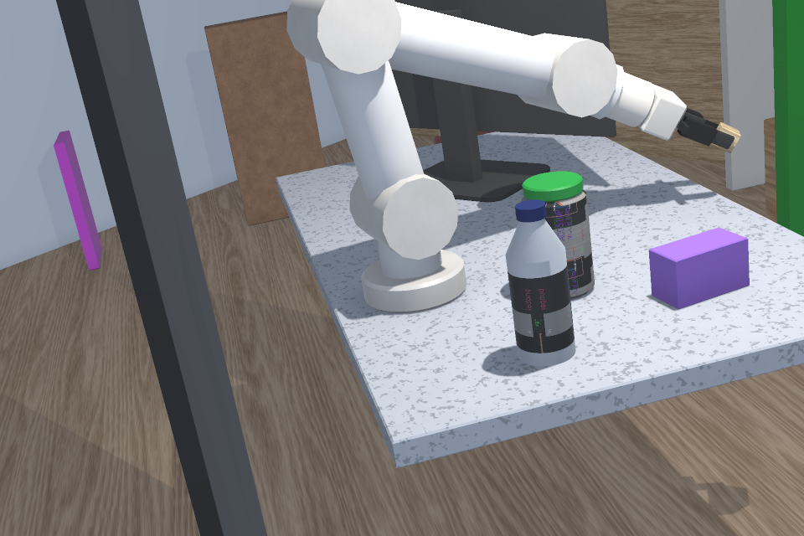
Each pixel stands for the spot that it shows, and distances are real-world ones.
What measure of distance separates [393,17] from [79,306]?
2.821 metres

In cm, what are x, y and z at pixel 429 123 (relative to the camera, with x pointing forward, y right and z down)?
(167.8, 4.5, -23.9)

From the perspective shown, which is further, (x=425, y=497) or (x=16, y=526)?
(x=16, y=526)

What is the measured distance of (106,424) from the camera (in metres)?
2.760

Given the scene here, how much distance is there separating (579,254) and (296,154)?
122.88 inches

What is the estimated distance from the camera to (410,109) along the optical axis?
1692 mm

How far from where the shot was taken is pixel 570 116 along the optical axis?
1.497m

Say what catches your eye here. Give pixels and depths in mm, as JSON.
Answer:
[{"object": "bottle", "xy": [539, 289], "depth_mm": 1003}]

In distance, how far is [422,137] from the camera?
5178 millimetres

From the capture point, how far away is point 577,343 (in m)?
1.069

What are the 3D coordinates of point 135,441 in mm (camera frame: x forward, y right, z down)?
(2643, -695, 453)

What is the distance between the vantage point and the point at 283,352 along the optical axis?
3.018m

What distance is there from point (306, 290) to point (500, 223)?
2057 mm

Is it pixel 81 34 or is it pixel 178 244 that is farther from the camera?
pixel 178 244

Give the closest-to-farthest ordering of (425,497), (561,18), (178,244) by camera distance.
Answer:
(178,244) → (561,18) → (425,497)

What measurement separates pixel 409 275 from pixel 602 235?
0.295 m

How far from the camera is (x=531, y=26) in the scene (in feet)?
4.862

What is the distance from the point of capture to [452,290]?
1217mm
